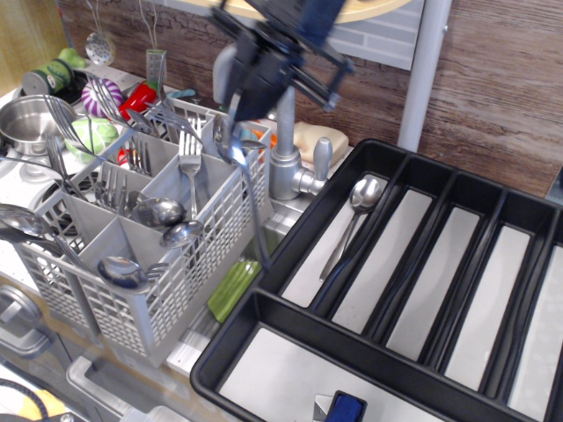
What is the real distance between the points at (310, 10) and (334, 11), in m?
0.031
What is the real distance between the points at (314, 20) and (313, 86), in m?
0.039
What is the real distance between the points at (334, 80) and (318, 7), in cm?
4.3
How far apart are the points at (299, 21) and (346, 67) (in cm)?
3.8
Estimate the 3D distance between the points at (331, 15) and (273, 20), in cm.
4.1
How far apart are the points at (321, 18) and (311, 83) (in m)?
0.041
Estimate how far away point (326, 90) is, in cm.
31.4
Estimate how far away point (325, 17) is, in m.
0.324
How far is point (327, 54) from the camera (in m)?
0.305
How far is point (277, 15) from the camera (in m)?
0.311
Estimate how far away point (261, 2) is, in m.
0.330
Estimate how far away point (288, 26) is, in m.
0.309
